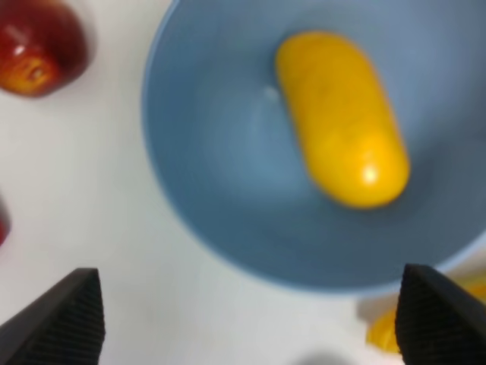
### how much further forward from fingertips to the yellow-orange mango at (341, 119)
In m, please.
0.14 m

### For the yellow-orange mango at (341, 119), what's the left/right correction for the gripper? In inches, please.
2 in to the right

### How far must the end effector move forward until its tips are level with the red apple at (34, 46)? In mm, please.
233 mm

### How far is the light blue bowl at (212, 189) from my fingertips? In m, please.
0.16 m

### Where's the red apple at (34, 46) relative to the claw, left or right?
Left

